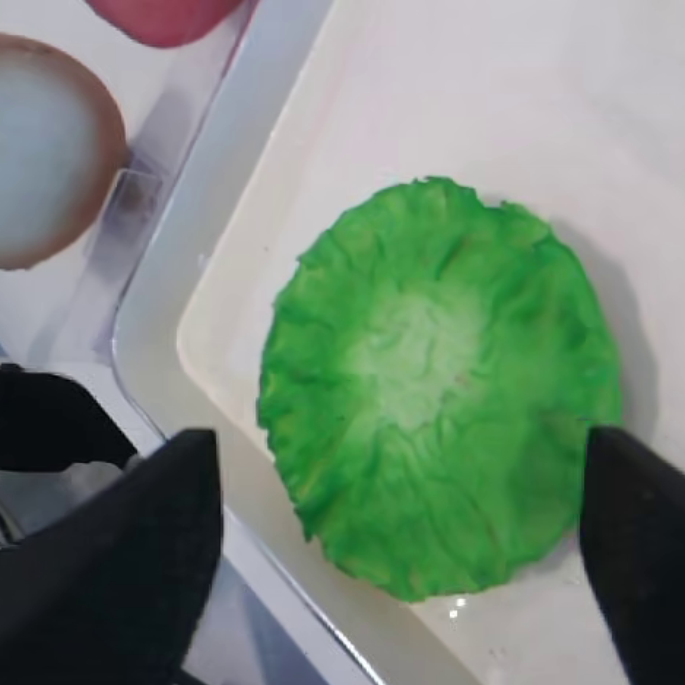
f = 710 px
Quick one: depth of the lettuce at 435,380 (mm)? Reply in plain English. The lettuce at 435,380 sits 198 millimeters from the camera.
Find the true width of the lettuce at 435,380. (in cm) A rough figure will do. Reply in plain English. The lettuce at 435,380 measures 11 centimeters across.
